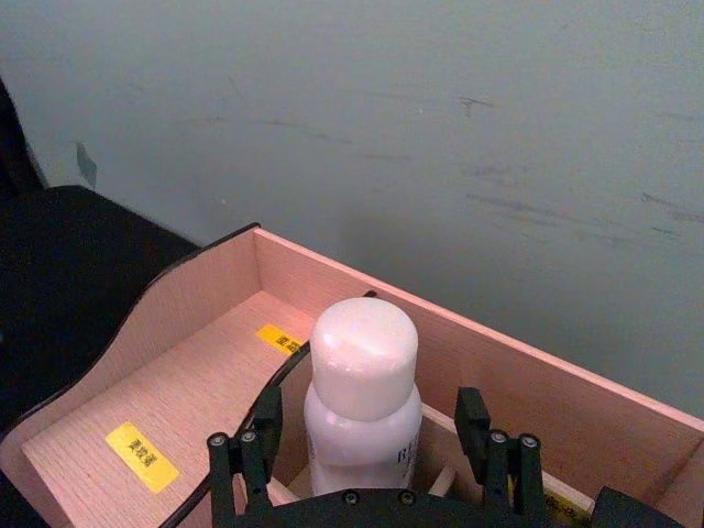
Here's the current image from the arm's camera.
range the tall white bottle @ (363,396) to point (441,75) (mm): 213
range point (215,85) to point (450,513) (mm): 407
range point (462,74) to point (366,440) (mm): 217
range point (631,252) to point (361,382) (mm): 200
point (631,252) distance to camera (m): 0.247
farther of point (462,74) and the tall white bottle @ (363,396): point (462,74)
